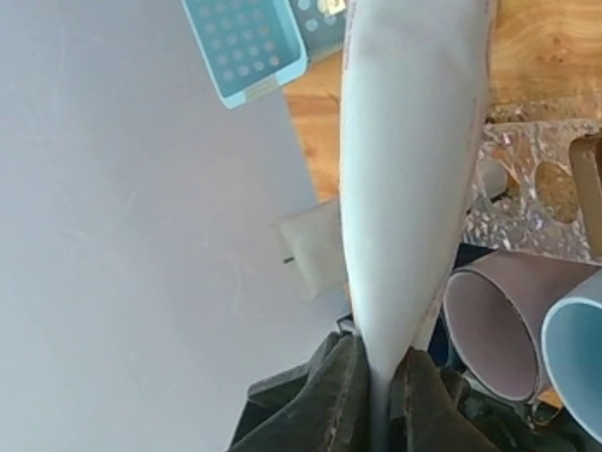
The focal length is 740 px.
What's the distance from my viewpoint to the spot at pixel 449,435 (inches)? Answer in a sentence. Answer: The spot at pixel 449,435 lies at roughly 3.5 inches from the camera.
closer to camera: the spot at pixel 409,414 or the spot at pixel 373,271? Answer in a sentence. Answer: Between the spot at pixel 409,414 and the spot at pixel 373,271, the lens is nearest to the spot at pixel 409,414.
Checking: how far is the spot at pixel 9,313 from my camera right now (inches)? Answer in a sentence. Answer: Seen from the camera, the spot at pixel 9,313 lies at a depth of 29.9 inches.
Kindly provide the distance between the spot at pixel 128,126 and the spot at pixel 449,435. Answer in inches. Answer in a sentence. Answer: A straight line from the spot at pixel 128,126 to the spot at pixel 449,435 would be 28.8 inches long.
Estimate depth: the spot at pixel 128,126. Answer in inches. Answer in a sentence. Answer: The photo places the spot at pixel 128,126 at a depth of 31.0 inches.
